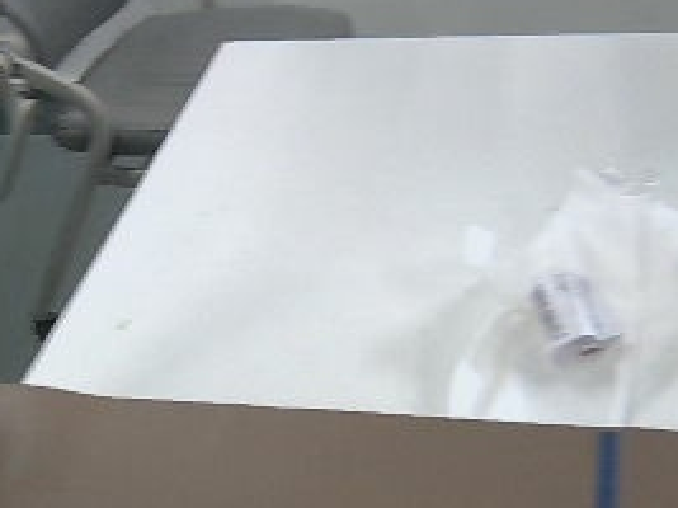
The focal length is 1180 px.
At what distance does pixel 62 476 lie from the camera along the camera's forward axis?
0.61 meters

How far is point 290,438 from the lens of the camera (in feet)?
2.07

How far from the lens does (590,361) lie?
822 mm

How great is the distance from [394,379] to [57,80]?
1.11m

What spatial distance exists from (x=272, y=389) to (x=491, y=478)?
0.805ft

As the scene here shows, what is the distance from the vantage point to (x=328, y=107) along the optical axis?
1161 millimetres

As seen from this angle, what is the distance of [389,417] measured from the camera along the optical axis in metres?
0.64

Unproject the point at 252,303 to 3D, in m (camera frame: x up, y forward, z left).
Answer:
(-0.038, 0.902, 0.066)

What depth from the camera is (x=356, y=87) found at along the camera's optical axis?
119.3cm

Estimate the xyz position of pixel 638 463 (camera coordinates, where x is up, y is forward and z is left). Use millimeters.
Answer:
(-105, 604, -149)

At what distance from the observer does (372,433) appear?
0.63 m

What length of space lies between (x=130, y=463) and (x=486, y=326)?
1.089ft

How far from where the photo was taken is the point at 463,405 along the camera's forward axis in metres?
0.78

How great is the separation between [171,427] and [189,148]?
52.0cm

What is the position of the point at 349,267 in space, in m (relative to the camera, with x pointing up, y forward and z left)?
(-0.011, 0.932, -0.007)

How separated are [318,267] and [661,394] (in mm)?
283

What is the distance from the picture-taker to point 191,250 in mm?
972
